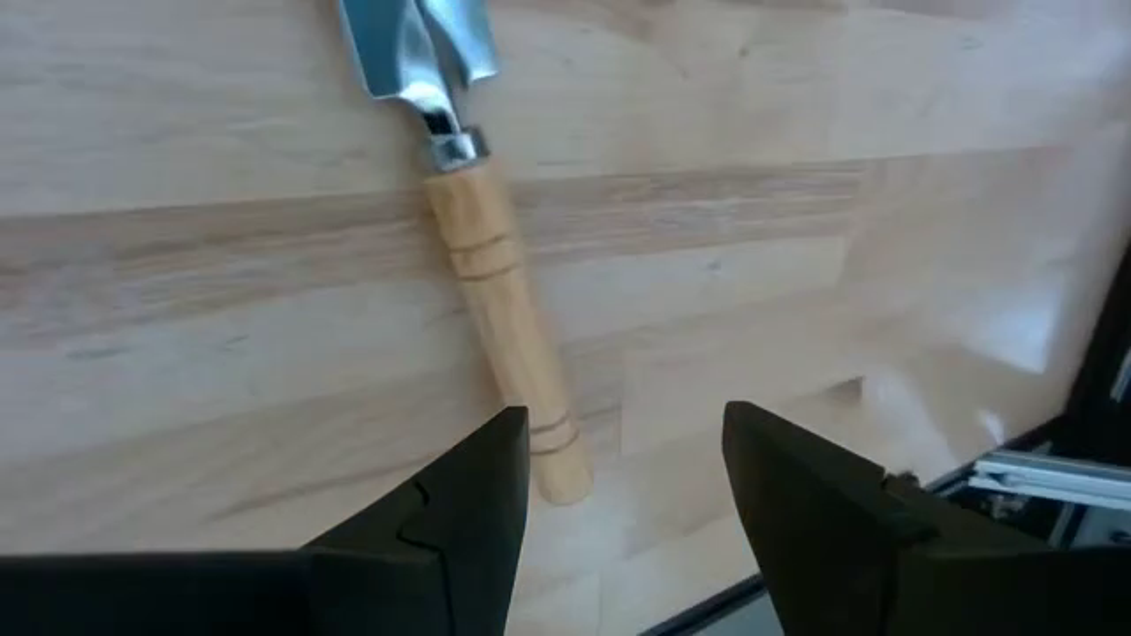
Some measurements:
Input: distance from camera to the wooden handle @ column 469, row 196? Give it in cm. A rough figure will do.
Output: 12 cm
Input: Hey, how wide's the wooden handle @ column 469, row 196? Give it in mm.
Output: 15 mm
